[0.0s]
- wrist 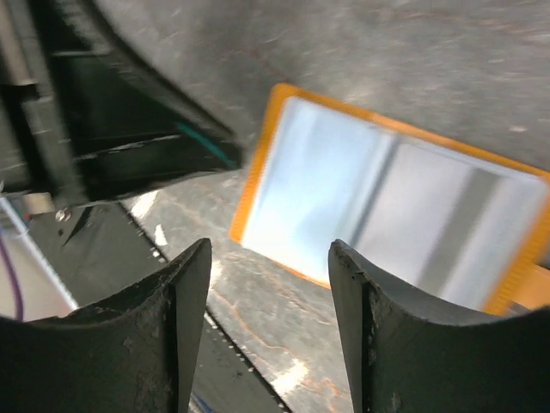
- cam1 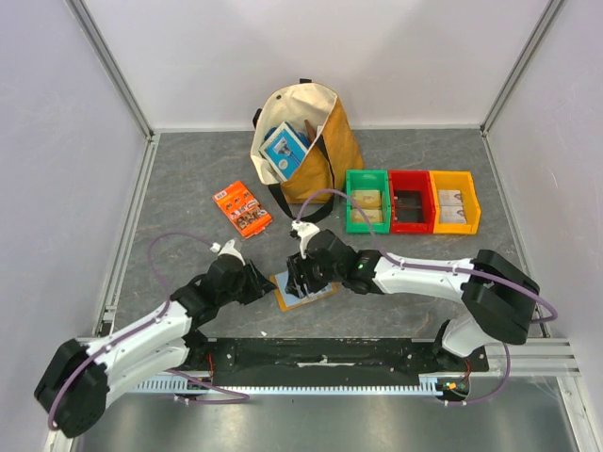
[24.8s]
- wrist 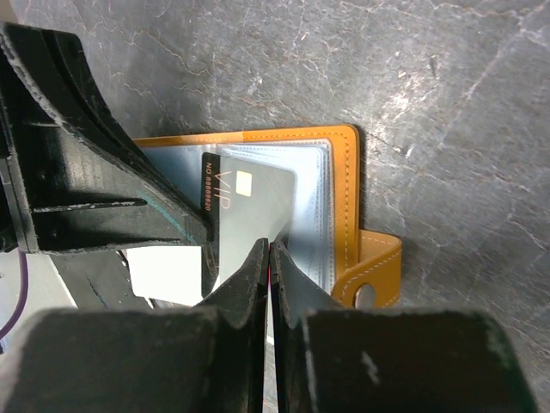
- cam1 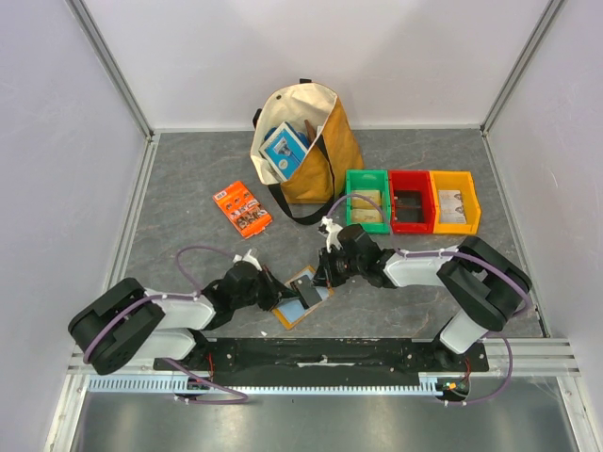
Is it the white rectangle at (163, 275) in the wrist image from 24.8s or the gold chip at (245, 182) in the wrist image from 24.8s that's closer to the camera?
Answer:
the gold chip
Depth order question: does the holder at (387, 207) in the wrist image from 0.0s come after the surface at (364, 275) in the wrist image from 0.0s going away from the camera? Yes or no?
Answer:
yes
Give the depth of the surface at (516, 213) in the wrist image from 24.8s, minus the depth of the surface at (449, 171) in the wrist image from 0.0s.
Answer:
-2.3 inches
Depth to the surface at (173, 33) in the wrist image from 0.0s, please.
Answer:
about 9.2 inches
